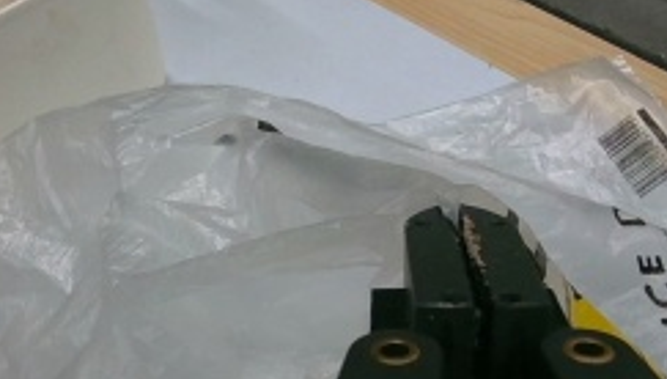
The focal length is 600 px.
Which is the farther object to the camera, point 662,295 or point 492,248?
point 662,295

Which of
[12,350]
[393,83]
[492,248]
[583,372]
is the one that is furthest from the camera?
[393,83]

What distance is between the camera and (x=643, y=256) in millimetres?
250

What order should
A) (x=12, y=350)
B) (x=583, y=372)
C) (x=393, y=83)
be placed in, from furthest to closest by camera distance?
(x=393, y=83) → (x=12, y=350) → (x=583, y=372)

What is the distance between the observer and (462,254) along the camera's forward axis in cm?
9.7

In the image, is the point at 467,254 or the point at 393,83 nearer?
the point at 467,254

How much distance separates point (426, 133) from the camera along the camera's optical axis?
304mm

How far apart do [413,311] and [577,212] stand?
212 mm

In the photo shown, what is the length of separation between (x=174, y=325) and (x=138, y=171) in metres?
0.058

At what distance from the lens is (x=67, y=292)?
0.217 m

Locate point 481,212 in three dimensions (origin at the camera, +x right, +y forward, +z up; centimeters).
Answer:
(3.0, 11.7, -0.5)

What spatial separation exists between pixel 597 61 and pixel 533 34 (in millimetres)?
118

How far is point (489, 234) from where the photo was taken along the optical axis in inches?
4.00

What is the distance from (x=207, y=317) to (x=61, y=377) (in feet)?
0.174

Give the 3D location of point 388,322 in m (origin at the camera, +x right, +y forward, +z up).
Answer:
(0.008, 0.089, -0.020)

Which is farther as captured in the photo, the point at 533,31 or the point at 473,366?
the point at 533,31

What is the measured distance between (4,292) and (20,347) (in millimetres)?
22

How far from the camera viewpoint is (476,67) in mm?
350

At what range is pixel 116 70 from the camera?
11.94 inches

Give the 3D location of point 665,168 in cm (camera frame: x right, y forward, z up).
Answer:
(15.5, 26.4, 1.0)

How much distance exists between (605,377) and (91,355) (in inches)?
7.37

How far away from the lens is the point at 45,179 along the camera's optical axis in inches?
9.00

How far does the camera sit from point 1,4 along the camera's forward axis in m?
0.358
